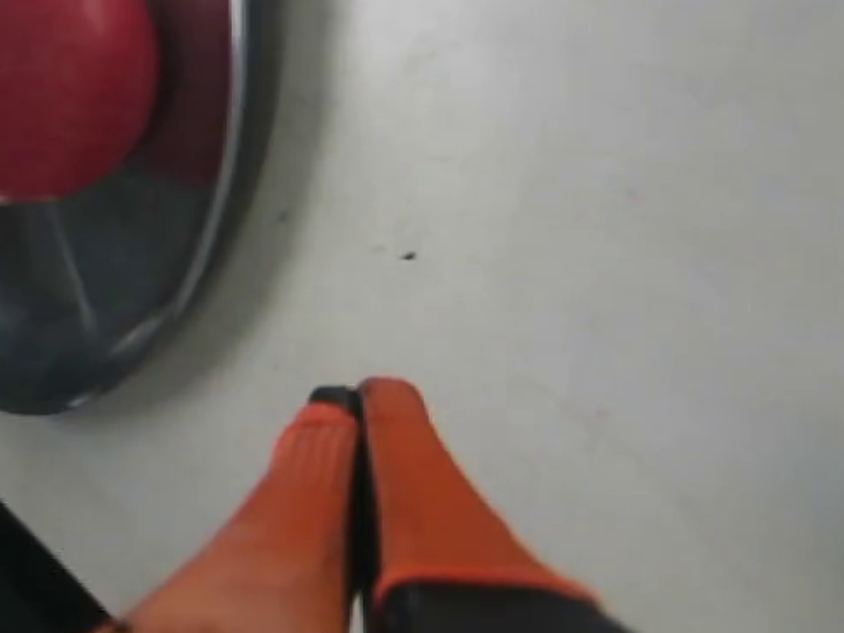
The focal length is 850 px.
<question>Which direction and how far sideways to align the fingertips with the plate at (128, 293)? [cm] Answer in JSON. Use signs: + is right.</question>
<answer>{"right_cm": -6.9}</answer>
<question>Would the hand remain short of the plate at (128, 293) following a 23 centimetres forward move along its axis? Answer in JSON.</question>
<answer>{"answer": false}</answer>
